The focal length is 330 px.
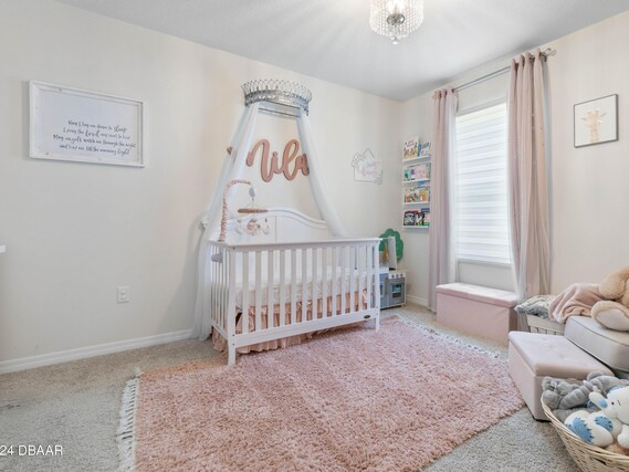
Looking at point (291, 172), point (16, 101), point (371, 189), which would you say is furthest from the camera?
point (371, 189)

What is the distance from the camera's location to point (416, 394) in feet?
5.78

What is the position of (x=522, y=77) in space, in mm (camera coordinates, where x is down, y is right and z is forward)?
(-1290, 1699, 2609)

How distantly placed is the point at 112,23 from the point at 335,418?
9.79 ft

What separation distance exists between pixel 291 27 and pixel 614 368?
285cm

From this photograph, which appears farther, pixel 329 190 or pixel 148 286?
pixel 329 190

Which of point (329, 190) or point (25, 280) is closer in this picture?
point (25, 280)

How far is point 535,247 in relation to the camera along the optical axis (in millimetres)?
2554

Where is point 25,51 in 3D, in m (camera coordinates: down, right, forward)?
(-1.19, -1.85, 2.19)

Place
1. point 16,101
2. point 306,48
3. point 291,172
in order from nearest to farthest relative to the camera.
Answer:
point 16,101 → point 306,48 → point 291,172

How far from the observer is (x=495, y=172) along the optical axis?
9.72 feet

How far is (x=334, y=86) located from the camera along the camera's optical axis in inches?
137

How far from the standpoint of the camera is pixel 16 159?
2.18 meters

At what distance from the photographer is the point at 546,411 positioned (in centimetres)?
131

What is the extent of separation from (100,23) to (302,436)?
2948 millimetres

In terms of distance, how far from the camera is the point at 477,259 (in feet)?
10.3

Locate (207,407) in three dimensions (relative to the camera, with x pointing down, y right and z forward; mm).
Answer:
(866, -539, 1679)

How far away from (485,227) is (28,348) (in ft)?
12.1

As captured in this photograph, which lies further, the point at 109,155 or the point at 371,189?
the point at 371,189

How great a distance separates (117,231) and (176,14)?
160 cm

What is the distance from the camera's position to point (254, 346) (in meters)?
2.38

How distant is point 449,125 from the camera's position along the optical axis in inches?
125

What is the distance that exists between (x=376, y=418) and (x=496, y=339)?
154cm
